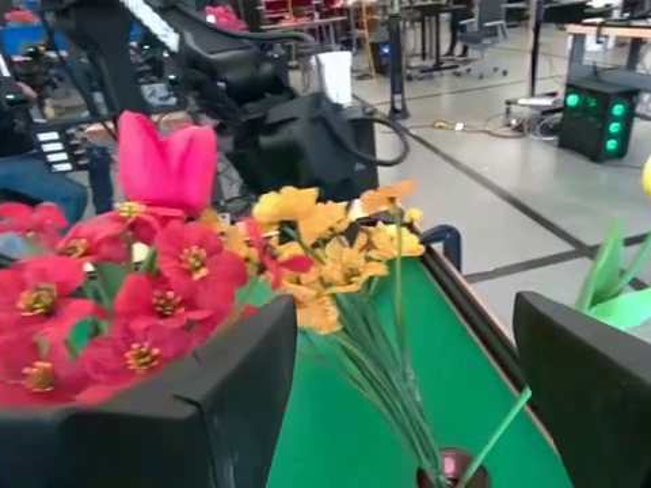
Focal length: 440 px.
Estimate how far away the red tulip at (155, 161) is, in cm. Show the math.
Physical span ≈ 4.0 cm
Endpoints: (119, 155), (214, 173)
Span in the image = √((214 − 119)² + (173 − 155)²) = 97 px
Depth = focal length × physical span / span in the image = 440 × 4.0 / 97 = 18.1 cm
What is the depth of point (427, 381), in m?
0.46
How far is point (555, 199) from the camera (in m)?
2.82
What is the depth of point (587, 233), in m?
2.43
